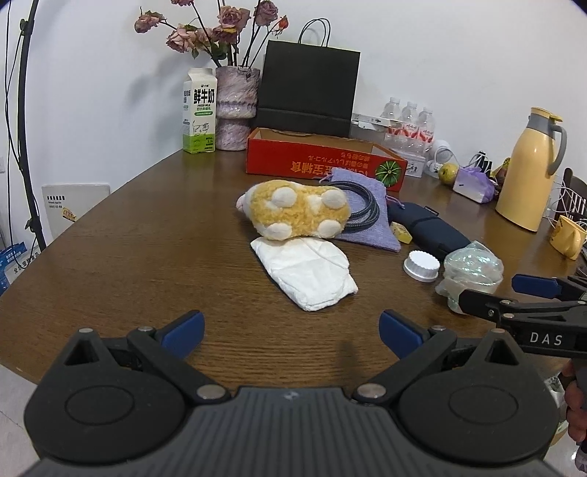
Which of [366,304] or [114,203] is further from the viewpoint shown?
[114,203]

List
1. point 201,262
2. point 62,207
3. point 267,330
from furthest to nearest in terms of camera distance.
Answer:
1. point 62,207
2. point 201,262
3. point 267,330

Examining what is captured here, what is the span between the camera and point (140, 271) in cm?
22.7

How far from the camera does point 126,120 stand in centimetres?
74.3

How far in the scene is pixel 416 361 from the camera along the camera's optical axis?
7.2cm

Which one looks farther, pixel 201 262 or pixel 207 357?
pixel 201 262

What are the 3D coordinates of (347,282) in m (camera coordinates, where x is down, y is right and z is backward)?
(0.033, 0.048, -0.232)

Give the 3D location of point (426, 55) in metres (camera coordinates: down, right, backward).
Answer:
(-0.631, 0.449, -0.668)

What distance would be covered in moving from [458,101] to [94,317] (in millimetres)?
1092

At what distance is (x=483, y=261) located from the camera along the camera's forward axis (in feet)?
0.671

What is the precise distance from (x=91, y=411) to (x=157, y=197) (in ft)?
1.287

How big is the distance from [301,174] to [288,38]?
1.664 feet

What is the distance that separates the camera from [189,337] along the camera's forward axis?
119mm

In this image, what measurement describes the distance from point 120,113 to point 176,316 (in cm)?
89.7

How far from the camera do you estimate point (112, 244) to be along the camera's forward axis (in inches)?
10.07

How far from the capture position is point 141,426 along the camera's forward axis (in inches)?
1.64

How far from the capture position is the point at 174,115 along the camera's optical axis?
0.755 meters
